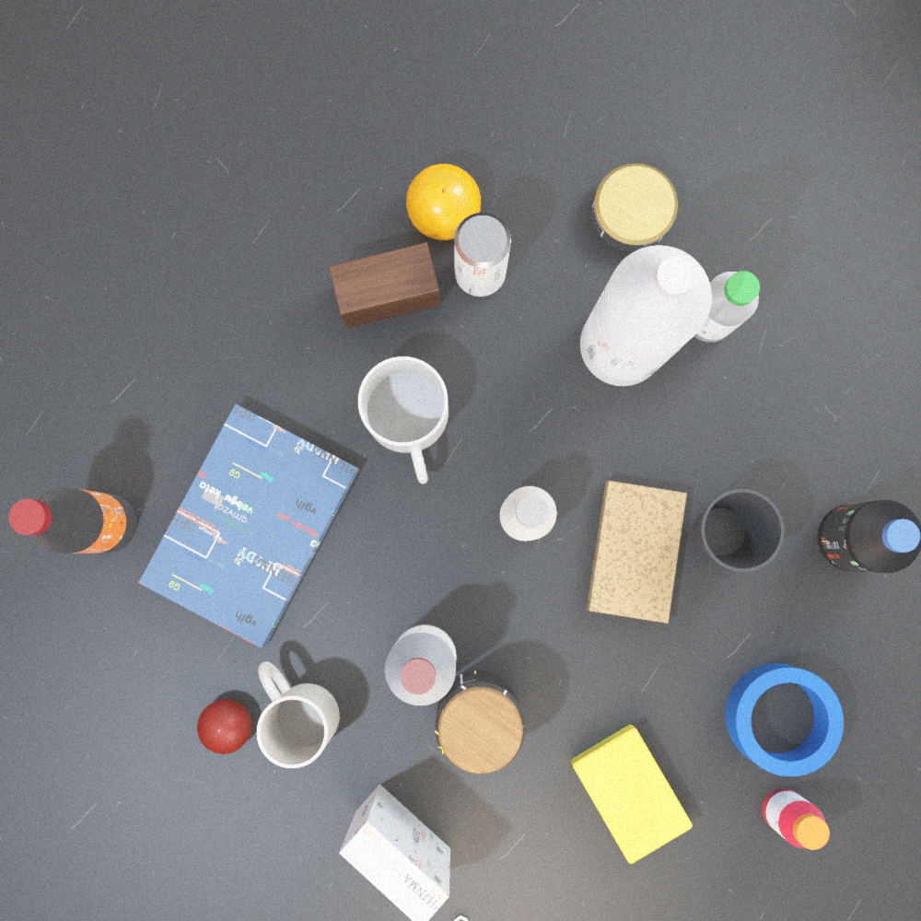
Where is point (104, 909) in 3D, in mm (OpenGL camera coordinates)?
(-356, -450, -1203)

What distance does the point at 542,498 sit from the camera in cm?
110.6

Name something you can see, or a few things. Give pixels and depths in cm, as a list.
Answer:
- bottle (645, 315): 98.4 cm

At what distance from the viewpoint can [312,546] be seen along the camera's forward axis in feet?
3.939

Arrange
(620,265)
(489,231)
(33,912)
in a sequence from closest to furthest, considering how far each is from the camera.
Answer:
(620,265)
(489,231)
(33,912)

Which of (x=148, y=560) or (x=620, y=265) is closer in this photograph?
(x=620, y=265)

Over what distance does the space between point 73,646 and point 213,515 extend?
0.200 meters

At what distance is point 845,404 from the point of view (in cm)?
124.3

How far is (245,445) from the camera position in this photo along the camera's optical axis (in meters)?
1.208

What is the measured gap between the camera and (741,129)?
1.265 metres

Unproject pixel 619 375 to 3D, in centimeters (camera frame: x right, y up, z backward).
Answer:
(15.6, 8.4, -117.9)

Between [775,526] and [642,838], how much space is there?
0.332 m

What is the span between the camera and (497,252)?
3.668 feet

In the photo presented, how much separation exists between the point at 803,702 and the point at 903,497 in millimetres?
234

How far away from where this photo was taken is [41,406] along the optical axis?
1.242 m

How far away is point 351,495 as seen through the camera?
4.051 ft

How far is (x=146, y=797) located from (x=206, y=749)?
0.250 feet

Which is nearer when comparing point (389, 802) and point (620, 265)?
point (620, 265)
